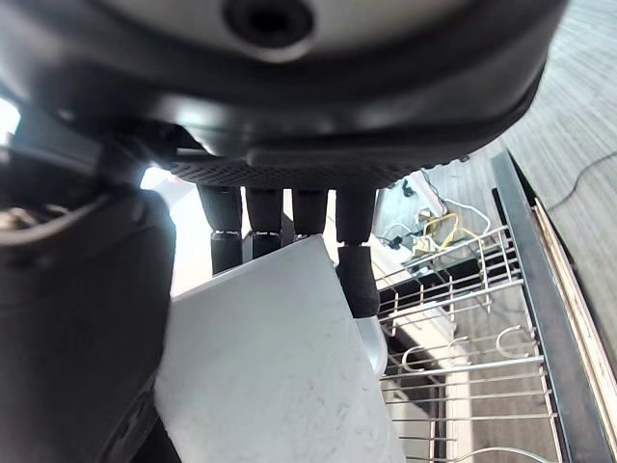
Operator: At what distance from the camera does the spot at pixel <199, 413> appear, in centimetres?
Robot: 7.1 cm.
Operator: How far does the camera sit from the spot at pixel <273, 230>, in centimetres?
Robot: 14.4 cm.
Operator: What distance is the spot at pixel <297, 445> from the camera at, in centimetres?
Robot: 7.7 cm.
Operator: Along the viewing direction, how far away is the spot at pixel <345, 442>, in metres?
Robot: 0.082 m.
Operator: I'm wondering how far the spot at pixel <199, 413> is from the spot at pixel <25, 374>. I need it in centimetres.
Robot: 4.0 cm.
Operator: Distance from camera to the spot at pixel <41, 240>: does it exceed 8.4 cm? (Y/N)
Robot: N.
